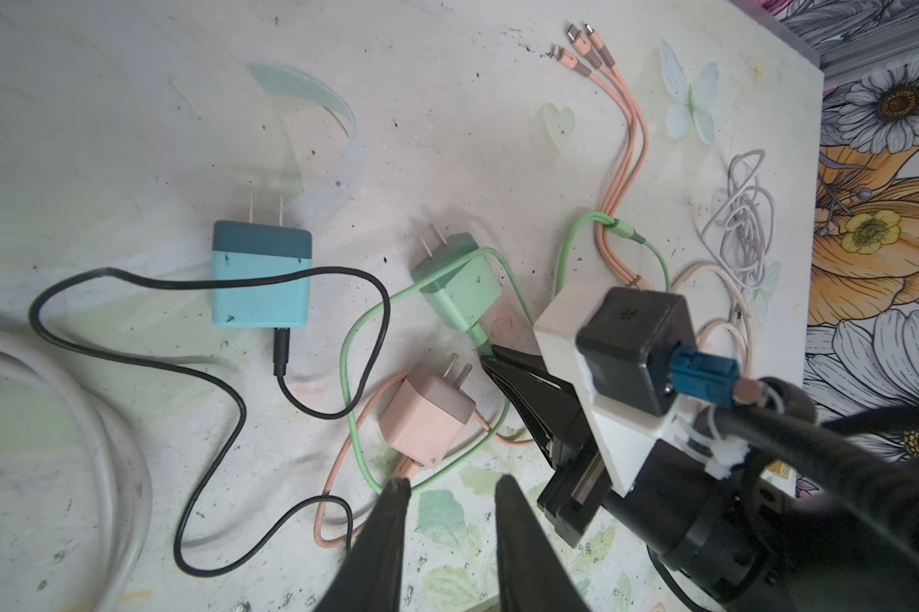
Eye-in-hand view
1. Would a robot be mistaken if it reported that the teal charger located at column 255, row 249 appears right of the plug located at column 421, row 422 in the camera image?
Yes
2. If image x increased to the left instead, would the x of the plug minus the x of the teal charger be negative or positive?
Negative
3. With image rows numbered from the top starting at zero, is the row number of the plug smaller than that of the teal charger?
No
